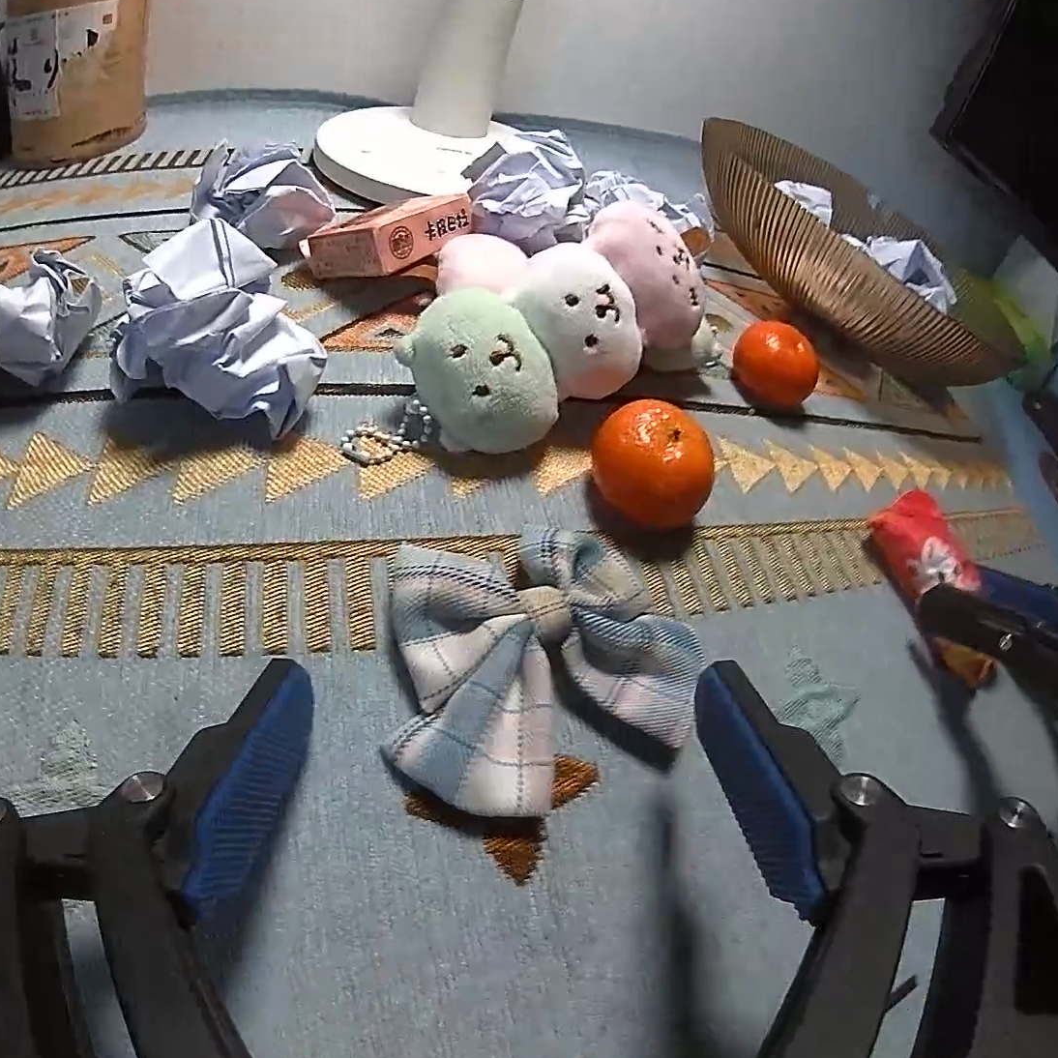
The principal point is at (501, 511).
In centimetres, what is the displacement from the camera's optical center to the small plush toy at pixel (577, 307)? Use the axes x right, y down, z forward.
[2.4, -6.0, 16.9]

